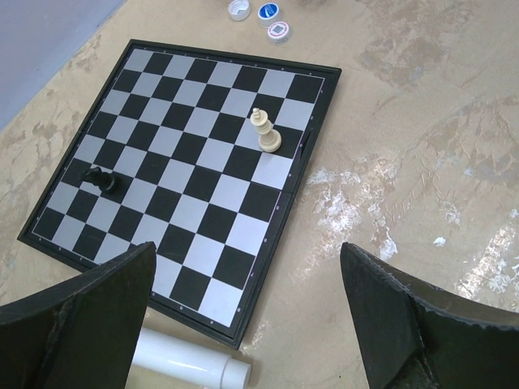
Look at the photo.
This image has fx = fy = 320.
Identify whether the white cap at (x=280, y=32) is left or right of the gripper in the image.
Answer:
right
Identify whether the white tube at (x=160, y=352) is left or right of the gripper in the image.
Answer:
left
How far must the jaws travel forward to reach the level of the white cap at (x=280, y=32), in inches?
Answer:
14 inches
